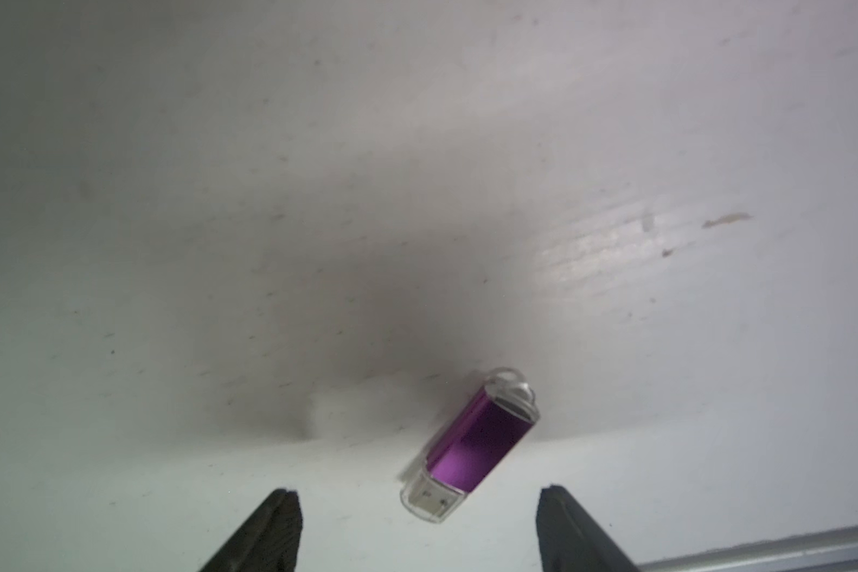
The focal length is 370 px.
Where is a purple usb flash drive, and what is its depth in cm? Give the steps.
Pixel: (470, 445)
Opposite edges: (447, 426), (494, 468)
Size in the image = √((494 - 447)² + (468 - 426)²) = 63 px
True size ≈ 1.8 cm
Distance = focal length · true size / size in the image = 370 · 1.8 / 63 = 10.6 cm
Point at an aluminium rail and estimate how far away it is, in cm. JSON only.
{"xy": [753, 557], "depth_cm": 13.1}
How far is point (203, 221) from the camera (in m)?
0.085
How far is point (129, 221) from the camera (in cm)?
8.5
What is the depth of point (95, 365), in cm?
10.2
